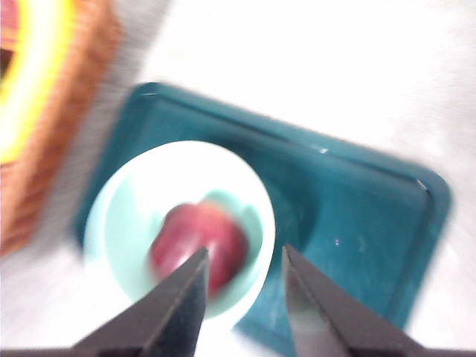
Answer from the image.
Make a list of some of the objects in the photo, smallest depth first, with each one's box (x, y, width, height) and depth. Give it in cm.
1. red apple: [149, 202, 99, 96], 21.8 cm
2. teal tray: [76, 83, 374, 273], 23.8 cm
3. white bowl: [85, 141, 190, 188], 24.2 cm
4. brown wooden crate: [0, 0, 121, 255], 24.9 cm

